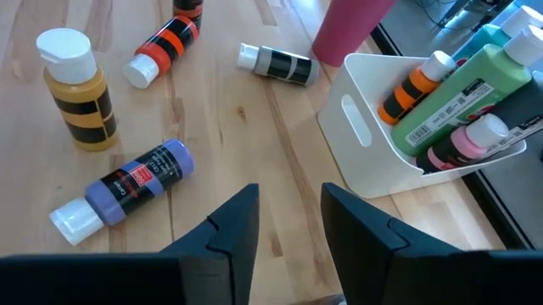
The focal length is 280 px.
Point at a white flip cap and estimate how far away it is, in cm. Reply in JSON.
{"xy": [68, 56], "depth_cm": 15.9}
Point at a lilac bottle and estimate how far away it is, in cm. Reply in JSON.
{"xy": [127, 191], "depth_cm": 19.4}
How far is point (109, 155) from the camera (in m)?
0.235
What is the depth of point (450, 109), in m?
0.280
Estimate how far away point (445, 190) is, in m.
0.337
